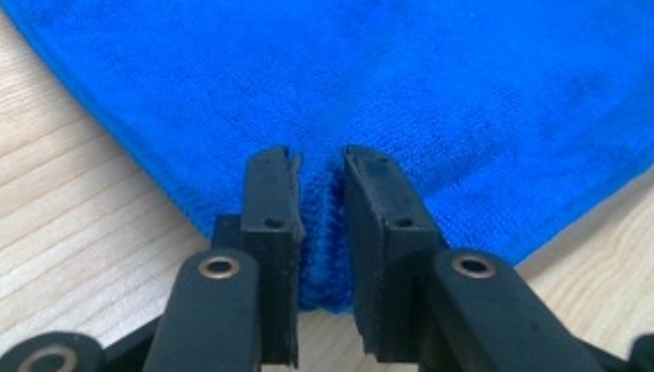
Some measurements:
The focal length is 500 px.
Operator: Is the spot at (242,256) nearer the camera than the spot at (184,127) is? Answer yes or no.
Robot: Yes
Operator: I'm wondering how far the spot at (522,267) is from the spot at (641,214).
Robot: 58 millimeters
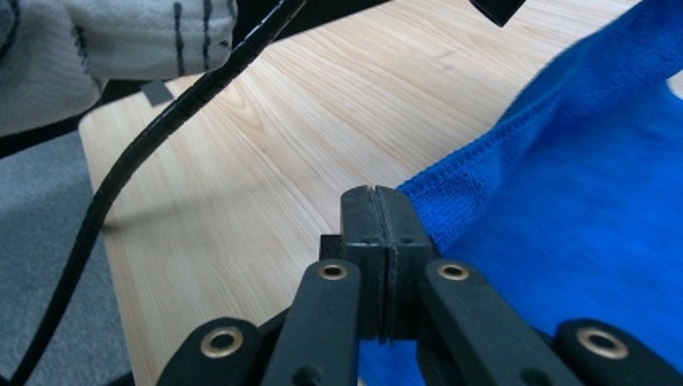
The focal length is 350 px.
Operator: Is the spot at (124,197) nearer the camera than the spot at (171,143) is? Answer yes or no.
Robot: Yes
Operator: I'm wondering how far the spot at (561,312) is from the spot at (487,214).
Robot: 62 millimeters
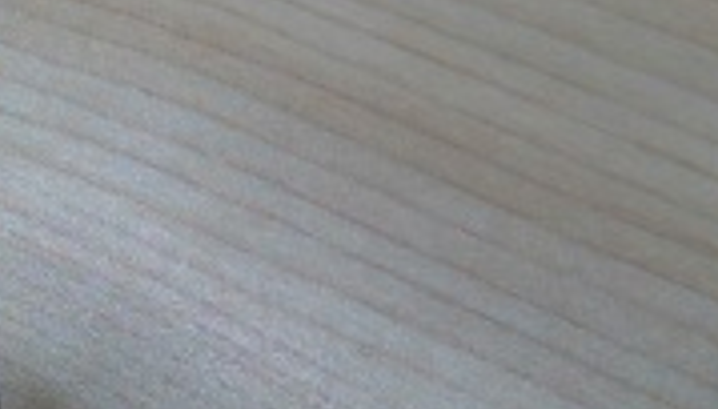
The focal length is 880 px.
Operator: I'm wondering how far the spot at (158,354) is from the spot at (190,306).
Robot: 7 millimeters
